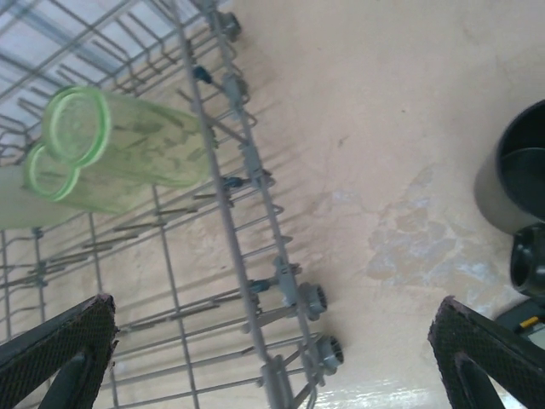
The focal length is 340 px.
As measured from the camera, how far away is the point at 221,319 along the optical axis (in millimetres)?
370

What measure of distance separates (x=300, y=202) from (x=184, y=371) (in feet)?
0.77

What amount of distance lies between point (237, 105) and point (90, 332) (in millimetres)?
255

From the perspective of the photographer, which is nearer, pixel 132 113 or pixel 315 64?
pixel 132 113

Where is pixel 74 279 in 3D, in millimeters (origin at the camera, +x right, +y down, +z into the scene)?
(-279, 110, 474)

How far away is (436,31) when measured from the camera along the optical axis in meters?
0.33

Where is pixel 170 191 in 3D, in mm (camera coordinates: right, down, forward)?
(-127, -14, 427)

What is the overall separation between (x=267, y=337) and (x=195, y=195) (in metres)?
0.18

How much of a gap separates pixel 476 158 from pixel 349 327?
0.19 m

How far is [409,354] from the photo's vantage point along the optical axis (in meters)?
0.29

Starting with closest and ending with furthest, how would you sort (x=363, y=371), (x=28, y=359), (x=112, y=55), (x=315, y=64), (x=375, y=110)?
(x=28, y=359) < (x=363, y=371) < (x=375, y=110) < (x=315, y=64) < (x=112, y=55)

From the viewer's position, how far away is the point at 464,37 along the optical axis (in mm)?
314

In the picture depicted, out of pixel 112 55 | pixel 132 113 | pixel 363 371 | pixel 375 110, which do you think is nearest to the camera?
pixel 132 113

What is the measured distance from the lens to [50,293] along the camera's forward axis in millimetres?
488

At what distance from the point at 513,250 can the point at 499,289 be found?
0.04 m

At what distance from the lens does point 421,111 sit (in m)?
0.32

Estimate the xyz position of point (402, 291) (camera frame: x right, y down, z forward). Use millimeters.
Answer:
(119, 81, 302)

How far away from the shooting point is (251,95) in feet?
1.32

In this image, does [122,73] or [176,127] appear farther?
[122,73]

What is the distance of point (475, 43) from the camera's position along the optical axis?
12.18 inches

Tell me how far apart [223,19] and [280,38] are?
0.07 m

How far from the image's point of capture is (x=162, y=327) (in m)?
0.40

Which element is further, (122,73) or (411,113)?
(122,73)
